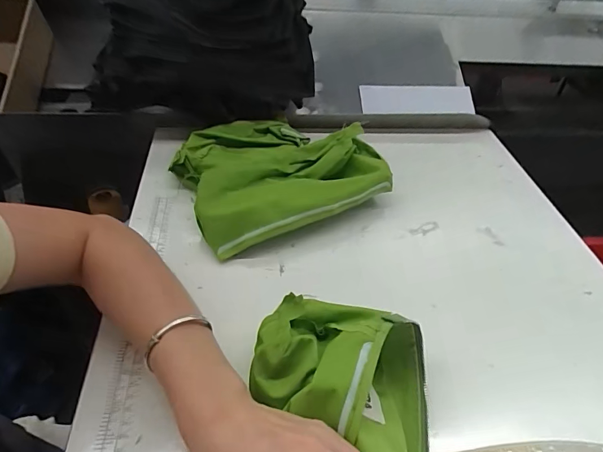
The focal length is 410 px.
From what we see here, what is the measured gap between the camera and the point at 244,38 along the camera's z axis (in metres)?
0.568

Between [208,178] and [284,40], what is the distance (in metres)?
0.247

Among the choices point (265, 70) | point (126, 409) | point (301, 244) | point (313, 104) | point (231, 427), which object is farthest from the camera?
point (313, 104)

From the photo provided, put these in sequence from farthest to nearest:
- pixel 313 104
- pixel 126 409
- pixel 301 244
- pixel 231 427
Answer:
pixel 313 104, pixel 301 244, pixel 126 409, pixel 231 427

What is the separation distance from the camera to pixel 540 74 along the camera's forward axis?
95.6cm

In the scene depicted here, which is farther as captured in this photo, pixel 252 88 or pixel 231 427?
pixel 252 88

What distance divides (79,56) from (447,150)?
715mm

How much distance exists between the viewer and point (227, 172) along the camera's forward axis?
499mm

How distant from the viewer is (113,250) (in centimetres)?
35.4

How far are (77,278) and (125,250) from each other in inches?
1.91

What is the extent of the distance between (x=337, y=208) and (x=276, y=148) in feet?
0.509

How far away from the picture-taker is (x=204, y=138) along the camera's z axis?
0.568 metres

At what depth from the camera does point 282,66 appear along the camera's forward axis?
59.4 centimetres

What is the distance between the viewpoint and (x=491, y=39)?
97.3cm

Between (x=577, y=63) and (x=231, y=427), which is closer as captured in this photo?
(x=231, y=427)

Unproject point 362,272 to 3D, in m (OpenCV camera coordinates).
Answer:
(0.071, 0.054, 0.477)

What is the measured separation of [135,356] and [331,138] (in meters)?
0.342

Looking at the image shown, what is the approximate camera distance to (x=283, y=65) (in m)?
0.594

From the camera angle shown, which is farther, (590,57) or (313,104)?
(590,57)

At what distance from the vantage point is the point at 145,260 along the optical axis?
0.363 meters

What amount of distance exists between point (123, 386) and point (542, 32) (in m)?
1.149

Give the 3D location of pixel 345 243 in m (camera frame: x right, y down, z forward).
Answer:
(0.051, 0.020, 0.479)

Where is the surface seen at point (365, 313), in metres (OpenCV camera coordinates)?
(0.052, 0.071, 0.339)
